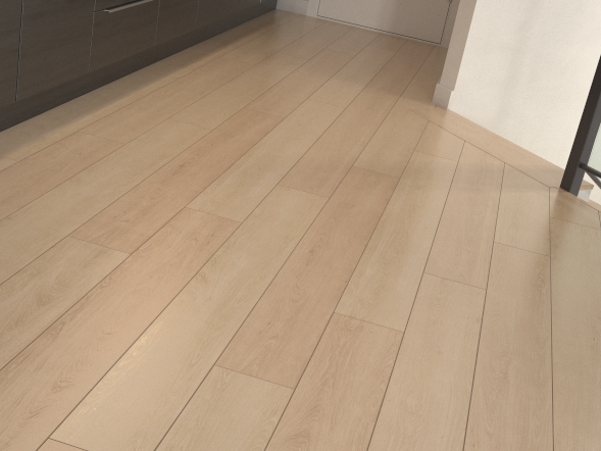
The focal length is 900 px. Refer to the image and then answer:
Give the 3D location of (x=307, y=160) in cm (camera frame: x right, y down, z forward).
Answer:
(3, -23, 325)

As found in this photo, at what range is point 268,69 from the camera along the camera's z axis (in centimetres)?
438

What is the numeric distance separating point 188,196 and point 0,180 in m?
0.54

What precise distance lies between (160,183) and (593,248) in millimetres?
1415

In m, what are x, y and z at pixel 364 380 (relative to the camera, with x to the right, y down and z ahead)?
(0.14, 0.34, 1.97)

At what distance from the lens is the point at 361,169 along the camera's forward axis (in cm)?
326

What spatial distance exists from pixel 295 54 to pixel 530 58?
1215mm

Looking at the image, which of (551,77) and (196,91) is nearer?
(196,91)

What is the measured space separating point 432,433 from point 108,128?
5.92 ft

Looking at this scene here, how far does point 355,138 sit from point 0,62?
143 centimetres

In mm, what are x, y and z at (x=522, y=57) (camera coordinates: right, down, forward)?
(1087, -820, 4399)

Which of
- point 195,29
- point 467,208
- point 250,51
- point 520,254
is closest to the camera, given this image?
point 520,254

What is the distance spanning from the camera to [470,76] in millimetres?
4281

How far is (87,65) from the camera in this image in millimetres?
3327

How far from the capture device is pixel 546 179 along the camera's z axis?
3.56m

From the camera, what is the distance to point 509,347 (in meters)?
2.23

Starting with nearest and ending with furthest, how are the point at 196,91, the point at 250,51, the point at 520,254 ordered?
the point at 520,254, the point at 196,91, the point at 250,51

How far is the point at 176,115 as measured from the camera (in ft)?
11.3

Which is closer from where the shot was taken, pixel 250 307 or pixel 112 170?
pixel 250 307

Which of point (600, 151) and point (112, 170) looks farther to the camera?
point (600, 151)

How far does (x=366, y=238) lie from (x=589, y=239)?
84 centimetres

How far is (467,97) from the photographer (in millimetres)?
4328

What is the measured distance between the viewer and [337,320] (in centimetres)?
220
